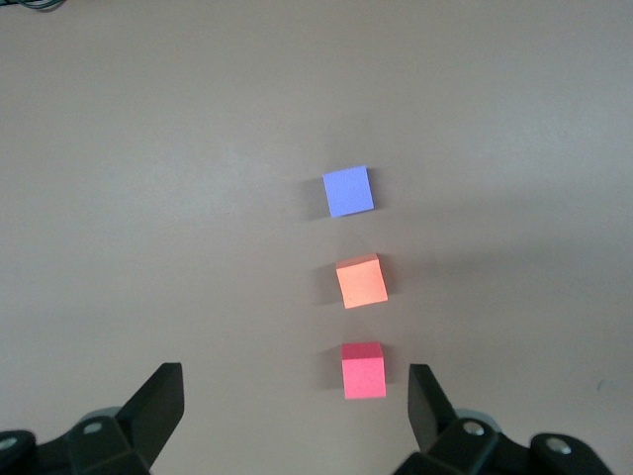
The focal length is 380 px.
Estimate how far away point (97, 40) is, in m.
0.573
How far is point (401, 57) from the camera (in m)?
0.559
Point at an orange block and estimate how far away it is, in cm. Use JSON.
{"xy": [361, 281], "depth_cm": 54.4}
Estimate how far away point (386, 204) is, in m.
0.588
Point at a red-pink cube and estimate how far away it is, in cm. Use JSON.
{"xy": [363, 370], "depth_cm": 56.7}
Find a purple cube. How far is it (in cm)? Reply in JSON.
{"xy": [349, 191], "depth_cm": 53.0}
